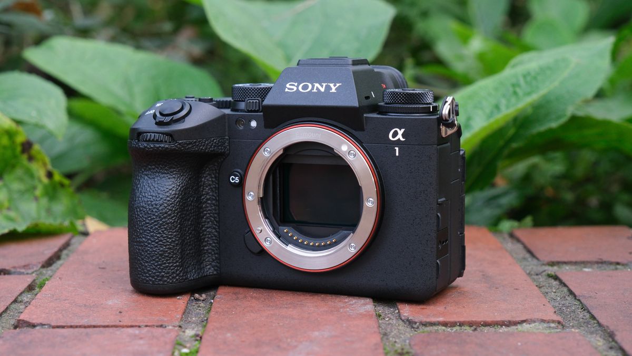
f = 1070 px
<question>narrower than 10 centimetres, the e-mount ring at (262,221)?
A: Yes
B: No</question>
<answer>A</answer>
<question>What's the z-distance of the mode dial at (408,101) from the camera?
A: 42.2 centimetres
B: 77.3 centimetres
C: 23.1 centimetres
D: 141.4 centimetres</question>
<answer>A</answer>
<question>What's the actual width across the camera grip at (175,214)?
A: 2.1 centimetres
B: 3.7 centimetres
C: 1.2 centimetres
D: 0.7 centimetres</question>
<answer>B</answer>
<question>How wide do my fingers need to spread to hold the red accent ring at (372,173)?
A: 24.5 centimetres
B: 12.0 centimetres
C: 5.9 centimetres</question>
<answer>C</answer>
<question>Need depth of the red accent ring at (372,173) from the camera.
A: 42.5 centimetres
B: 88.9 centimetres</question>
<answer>A</answer>
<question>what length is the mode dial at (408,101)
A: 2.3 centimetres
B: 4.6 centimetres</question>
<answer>A</answer>
